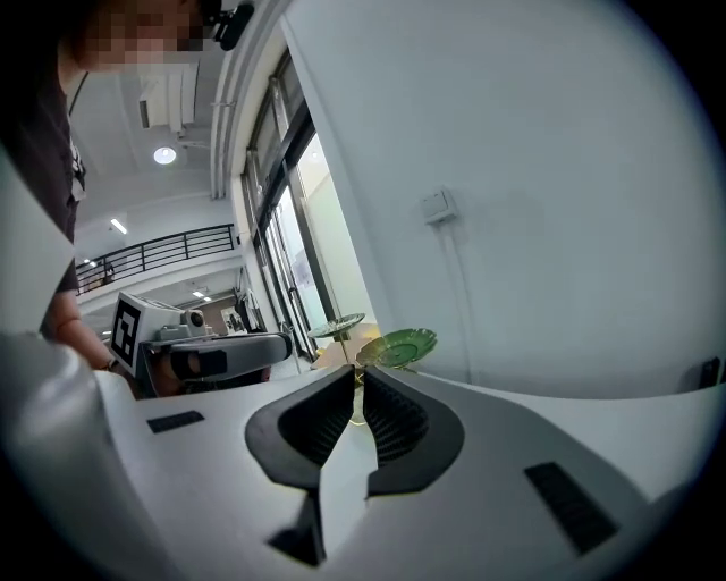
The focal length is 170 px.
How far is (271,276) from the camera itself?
295.3 cm

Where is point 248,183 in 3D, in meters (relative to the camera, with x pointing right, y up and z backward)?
(-2.674, 2.520, -3.386)

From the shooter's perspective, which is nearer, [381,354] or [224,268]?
[381,354]

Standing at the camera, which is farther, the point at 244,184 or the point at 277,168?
the point at 244,184

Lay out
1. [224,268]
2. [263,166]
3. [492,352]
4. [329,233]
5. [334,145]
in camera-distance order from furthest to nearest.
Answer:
1. [224,268]
2. [263,166]
3. [329,233]
4. [334,145]
5. [492,352]

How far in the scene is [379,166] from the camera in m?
0.522

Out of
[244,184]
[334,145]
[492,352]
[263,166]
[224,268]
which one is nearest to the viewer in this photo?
[492,352]

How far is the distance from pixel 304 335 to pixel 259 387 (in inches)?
100.54

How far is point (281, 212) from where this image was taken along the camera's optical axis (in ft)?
6.782

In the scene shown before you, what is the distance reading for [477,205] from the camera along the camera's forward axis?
0.356 meters

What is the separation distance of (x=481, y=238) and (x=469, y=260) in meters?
0.066

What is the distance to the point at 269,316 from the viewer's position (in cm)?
371.1

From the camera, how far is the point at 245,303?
3514 millimetres

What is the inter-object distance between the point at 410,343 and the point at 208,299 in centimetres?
574.9

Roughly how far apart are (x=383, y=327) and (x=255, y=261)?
402.6cm

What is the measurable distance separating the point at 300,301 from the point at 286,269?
49.0 centimetres

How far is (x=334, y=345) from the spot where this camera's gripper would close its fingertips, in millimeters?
794

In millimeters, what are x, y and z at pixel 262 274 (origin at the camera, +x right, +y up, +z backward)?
(-2274, 290, -3745)

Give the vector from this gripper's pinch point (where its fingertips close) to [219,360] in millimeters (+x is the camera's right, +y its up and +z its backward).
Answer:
(-111, -10, -8)

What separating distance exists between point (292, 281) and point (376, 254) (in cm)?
191.9

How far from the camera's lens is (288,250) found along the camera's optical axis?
217.3 centimetres

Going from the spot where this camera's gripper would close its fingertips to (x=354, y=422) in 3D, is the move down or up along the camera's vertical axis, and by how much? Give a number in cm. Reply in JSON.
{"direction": "down", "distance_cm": 32.5}

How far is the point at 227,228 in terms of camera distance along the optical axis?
420.4cm

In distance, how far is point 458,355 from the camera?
19.44 inches

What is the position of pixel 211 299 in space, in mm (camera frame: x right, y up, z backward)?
(-4268, -372, -4066)

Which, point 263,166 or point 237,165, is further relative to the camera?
point 237,165

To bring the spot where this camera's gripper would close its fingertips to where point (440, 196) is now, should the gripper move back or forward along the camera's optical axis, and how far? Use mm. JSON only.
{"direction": "forward", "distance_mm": 290}
